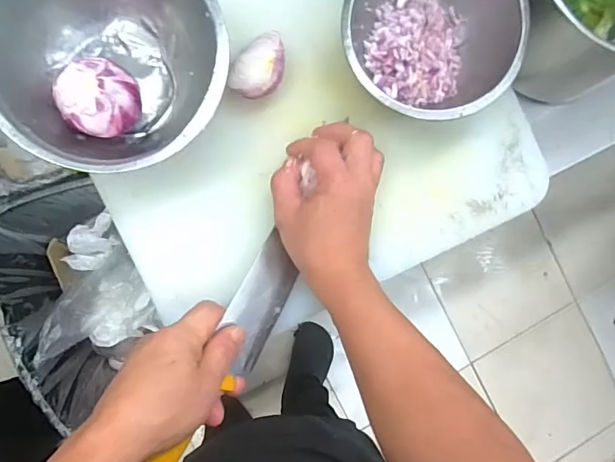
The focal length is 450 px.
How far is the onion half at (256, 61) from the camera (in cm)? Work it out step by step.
Edge pixels: (259, 35), (259, 98)
Actual span ≈ 5.4 cm
Span in pixels = 98 - 35 = 63 px
Depth = focal length × actual span / span in pixels = 450 × 5.4 / 63 = 38.6 cm
